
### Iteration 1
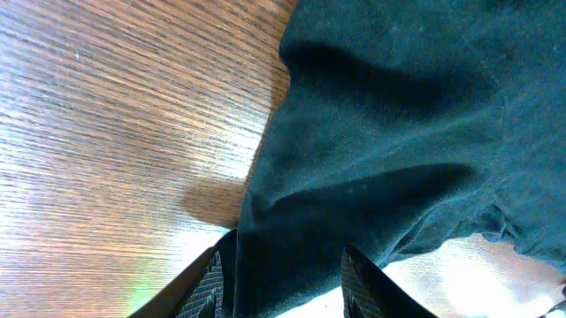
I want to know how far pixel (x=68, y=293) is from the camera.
12.5 centimetres.
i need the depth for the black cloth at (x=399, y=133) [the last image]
9.6 centimetres.
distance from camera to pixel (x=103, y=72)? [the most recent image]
6.9 centimetres.

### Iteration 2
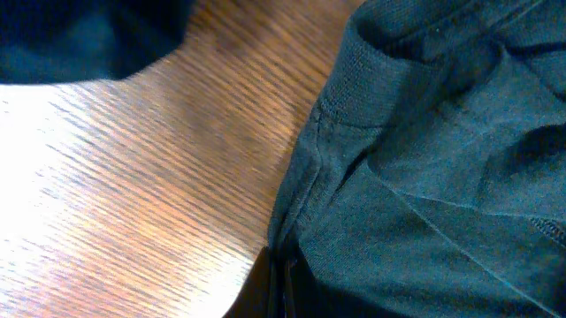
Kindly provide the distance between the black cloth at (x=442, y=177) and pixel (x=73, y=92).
10.9 centimetres.
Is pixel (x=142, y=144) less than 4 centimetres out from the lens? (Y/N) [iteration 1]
N.
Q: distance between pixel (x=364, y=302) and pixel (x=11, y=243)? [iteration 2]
11.8 centimetres.
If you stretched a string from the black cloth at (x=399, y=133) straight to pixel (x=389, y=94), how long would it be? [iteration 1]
1.4 centimetres.
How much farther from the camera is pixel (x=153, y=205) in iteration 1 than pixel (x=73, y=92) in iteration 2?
2.7 centimetres.
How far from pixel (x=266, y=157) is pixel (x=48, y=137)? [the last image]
6.0 centimetres.
